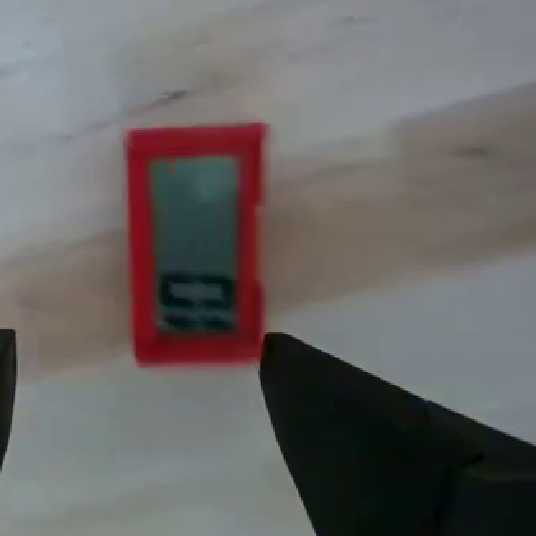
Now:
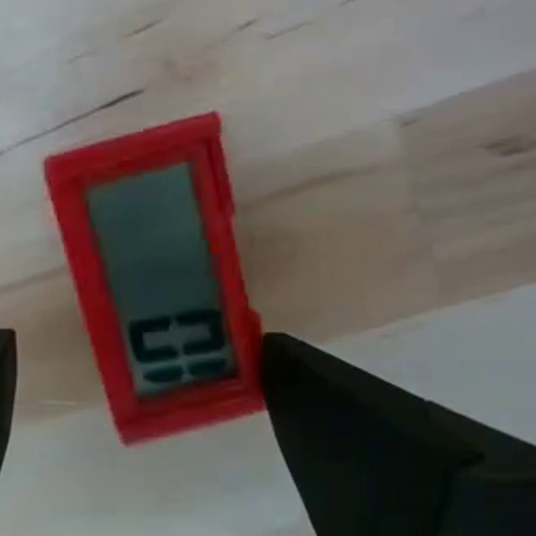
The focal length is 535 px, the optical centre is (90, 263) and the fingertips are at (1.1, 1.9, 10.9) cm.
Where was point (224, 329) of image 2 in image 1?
[235, 294]
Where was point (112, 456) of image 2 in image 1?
[129, 378]
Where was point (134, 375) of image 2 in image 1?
[157, 316]
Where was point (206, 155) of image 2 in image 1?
[251, 156]
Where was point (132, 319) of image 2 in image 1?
[165, 272]
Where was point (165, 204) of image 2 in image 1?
[211, 187]
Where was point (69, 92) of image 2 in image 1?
[131, 90]
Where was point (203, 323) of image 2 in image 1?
[219, 285]
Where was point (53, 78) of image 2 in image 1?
[118, 76]
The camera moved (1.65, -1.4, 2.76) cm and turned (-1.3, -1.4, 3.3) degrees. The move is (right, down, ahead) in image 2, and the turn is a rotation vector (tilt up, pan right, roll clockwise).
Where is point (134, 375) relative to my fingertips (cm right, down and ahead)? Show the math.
In image 1: (157, 316)
Lens distortion: small
Corrected for the turn = (157, 316) rotated by (1.3, 1.4, -3.3) degrees = (173, 300)
Parallax in y = 300 − 375 = -75 px
Pixels from centre = 300 − 263 = 37 px
Depth = (focal length × move down − pixels from centre × move ahead) ÷ parallax = (535 × (-1.4) − 37 × 2.76) ÷ (-75) = (-749 − 102.12) ÷ (-75) = -851.12 ÷ (-75) = 11.3 cm
Right of the camera = (x − centre x) × depth ÷ focal length = (134 − 90) × 11.3 ÷ 535 = 0.9 cm
Down from the camera = (y − centre y) × depth ÷ focal length = (375 − 263) × 11.3 ÷ 535 = 2.4 cm
Offset = (right, down, depth) − fingertips = (0.9, 2.4, 11.3) − (1.1, 1.9, 10.9) = (-0.2, 0.5, 0.4) cm
If I closed now, would that point be between the fingertips? yes
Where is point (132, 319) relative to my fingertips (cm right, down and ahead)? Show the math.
In image 1: (165, 272)
Lens distortion: small
Corrected for the turn = (165, 272) rotated by (1.3, 1.4, -3.3) degrees = (178, 255)
Parallax in y = 255 − 319 = -64 px
Pixels from centre = 255 − 263 = -8 px
Depth = (focal length × move down − pixels from centre × move ahead) ÷ parallax = (535 × (-1.4) − (-8) × 2.76) ÷ (-64) = (-749 − (-22.08)) ÷ (-64) = -726.92 ÷ (-64) = 11.4 cm
Right of the camera = (x − centre x) × depth ÷ focal length = (132 − 90) × 11.4 ÷ 535 = 0.9 cm
Down from the camera = (y − centre y) × depth ÷ focal length = (319 − 263) × 11.4 ÷ 535 = 1.2 cm
Offset = (right, down, depth) − fingertips = (0.9, 1.2, 11.4) − (1.1, 1.9, 10.9) = (-0.2, -0.7, 0.5) cm
If I closed now, would that point be between the fingertips? maybe
